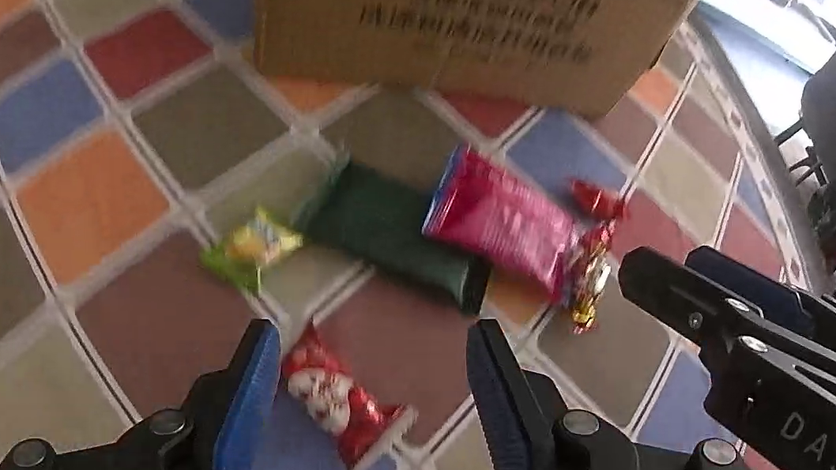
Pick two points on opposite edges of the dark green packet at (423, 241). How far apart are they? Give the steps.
Physical span ~ 8.6 cm
Edge pixels: (317, 192), (489, 272)
Span in the image = sqrt((489 - 317)**2 + (272 - 192)**2) = 190 px
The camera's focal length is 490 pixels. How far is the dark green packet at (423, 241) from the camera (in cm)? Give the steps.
Depth = focal length * physical span / span in the image = 490 * 8.6 / 190 = 22.2 cm
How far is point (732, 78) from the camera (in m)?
0.391
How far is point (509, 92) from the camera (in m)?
0.280
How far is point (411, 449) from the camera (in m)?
0.180
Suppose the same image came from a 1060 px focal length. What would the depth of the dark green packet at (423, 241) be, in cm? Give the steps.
Depth = focal length * physical span / span in the image = 1060 * 8.6 / 190 = 48.0 cm
